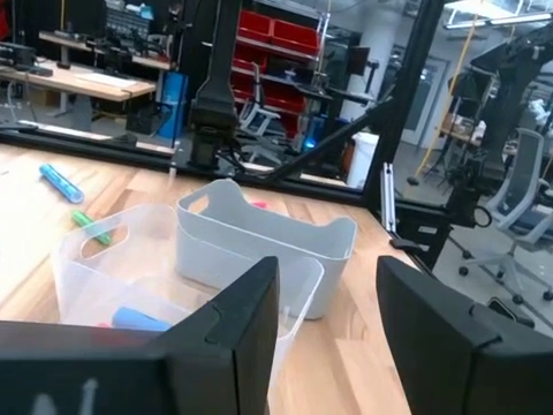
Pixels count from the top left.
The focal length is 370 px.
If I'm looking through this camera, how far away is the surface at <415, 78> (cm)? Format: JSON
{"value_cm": 71.8}
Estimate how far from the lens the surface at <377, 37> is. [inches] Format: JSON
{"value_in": 163.9}
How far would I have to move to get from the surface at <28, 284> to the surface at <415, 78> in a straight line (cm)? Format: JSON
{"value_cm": 69.9}
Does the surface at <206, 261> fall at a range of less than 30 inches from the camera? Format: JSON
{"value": true}
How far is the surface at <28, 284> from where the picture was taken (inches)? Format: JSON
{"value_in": 14.1}
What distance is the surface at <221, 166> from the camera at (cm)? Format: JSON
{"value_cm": 77.0}
